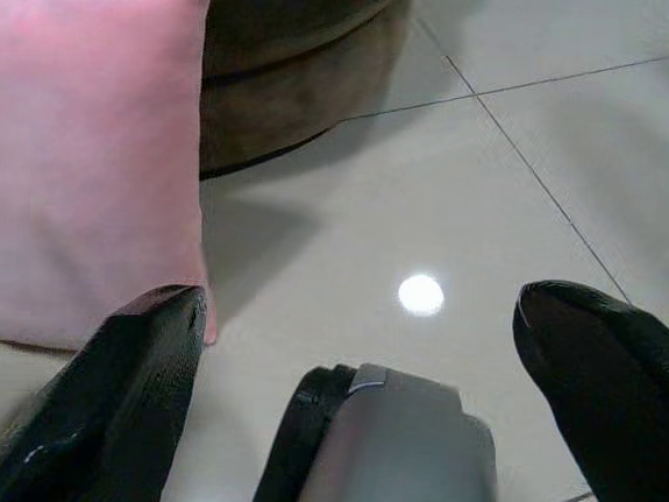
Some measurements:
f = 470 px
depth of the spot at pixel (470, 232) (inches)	25.3
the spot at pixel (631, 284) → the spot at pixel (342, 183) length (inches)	15.9
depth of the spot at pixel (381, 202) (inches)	26.2
